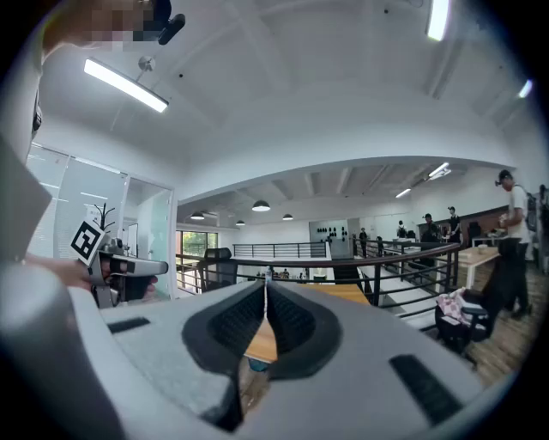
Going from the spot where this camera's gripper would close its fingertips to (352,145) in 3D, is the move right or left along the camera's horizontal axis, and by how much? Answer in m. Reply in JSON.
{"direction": "right", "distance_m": 1.088}

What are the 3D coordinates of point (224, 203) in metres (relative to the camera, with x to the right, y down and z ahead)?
(-2.347, -0.864, 6.784)

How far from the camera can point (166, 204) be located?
2320 millimetres

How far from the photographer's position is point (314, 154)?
4.984ft

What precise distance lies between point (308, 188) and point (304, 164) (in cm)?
472.3

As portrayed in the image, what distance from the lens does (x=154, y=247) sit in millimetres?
2370

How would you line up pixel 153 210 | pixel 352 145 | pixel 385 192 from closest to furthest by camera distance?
pixel 352 145 < pixel 153 210 < pixel 385 192

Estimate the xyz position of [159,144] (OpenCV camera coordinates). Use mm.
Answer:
(-2351, -1626, 2105)

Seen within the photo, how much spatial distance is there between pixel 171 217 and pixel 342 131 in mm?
3306

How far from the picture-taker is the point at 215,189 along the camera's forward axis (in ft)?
6.930

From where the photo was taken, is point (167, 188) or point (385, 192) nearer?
point (167, 188)

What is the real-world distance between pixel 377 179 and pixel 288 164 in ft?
16.228

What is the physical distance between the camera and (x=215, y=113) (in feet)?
6.586

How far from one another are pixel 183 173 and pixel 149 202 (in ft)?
4.573

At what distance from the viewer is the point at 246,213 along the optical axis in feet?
25.994

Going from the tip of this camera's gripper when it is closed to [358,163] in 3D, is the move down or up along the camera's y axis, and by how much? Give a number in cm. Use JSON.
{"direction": "up", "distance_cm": 76.1}

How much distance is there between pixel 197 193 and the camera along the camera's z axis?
7.476 feet

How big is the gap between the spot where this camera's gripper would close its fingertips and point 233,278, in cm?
174.7

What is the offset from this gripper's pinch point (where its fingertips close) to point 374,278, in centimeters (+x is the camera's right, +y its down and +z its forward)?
(120.5, 61.7, 102.9)

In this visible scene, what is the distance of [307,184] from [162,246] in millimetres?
5533

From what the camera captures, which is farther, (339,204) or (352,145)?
(339,204)

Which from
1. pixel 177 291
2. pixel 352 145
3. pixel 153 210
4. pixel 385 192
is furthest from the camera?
pixel 385 192

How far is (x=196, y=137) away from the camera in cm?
245.3

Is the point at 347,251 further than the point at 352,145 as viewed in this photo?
Yes

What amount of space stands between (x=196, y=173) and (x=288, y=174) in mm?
1949

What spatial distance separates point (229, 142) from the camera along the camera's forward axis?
84.75 inches

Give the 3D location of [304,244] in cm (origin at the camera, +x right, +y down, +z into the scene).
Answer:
(213.0, 144.8, 717.4)
